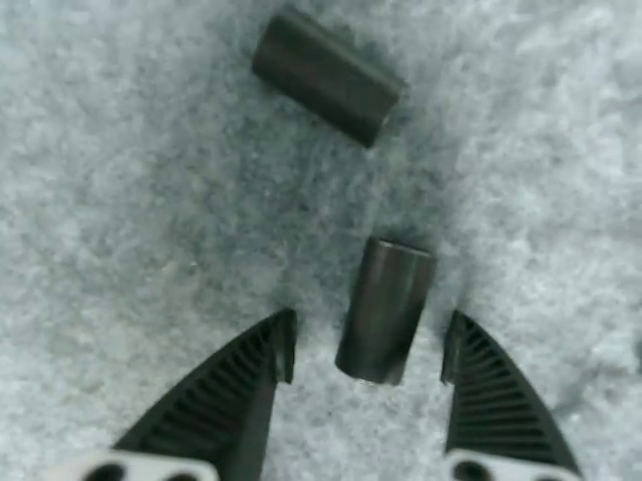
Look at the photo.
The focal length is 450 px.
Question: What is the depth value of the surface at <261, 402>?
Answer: 9.8 centimeters

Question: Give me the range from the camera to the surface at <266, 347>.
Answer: 10.5 centimeters

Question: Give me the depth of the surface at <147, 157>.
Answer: 11.7 centimeters

